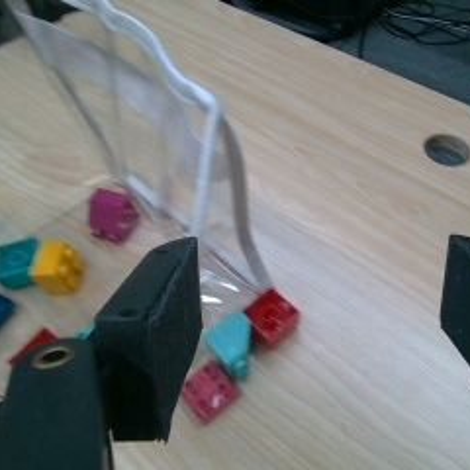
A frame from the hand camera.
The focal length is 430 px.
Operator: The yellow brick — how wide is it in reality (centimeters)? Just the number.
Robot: 3.5
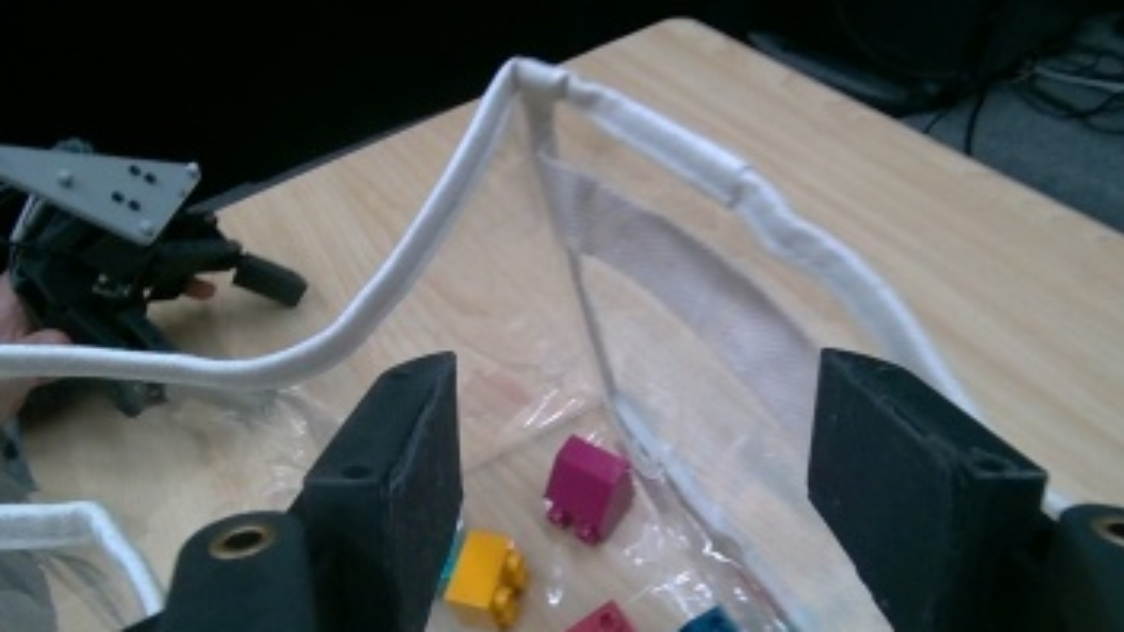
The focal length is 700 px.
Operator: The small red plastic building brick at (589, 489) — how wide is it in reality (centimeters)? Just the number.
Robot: 3.8
